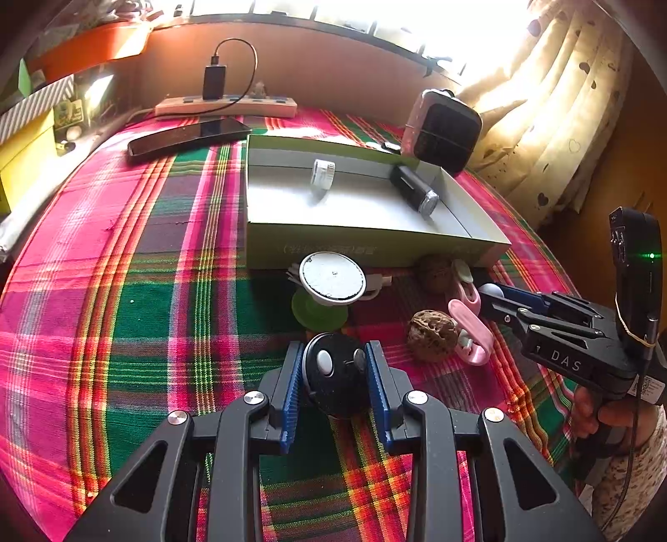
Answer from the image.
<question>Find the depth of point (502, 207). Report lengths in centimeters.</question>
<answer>~40.5 cm.</answer>
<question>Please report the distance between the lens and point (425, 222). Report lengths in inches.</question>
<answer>~9.8 in.</answer>
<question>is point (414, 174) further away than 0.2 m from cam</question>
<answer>Yep.</answer>
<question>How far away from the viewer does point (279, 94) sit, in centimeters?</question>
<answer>~46.3 cm.</answer>
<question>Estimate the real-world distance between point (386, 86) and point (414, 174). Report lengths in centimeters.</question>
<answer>~42.8 cm.</answer>
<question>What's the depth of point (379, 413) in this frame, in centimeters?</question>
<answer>~7.5 cm.</answer>
